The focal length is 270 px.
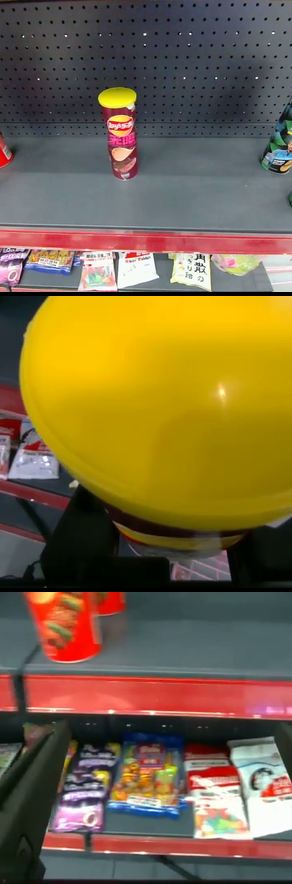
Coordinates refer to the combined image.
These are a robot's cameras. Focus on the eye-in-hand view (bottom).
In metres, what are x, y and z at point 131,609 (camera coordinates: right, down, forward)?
(-0.022, -0.198, 0.413)

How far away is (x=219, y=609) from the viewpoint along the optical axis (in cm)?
40.9

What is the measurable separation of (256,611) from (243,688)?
0.20 meters

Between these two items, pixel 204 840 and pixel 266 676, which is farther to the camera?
pixel 204 840

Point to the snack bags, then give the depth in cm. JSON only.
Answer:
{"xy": [147, 774], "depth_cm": 64.4}

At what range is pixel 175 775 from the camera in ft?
2.12

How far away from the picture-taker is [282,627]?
361 mm

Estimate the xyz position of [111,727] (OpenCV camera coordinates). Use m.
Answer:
(-0.093, -0.027, 0.738)

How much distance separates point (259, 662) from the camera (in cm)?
29.5

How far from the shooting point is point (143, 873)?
0.88 m

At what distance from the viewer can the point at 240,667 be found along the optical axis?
285mm

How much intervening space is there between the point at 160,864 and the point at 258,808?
0.46m

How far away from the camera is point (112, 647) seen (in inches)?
12.71

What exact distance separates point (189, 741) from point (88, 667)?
50.5 centimetres

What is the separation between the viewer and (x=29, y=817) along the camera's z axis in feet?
0.27

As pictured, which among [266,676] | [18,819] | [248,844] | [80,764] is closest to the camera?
[18,819]

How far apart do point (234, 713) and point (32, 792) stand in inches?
9.46

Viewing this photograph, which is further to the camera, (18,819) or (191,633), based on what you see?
(191,633)
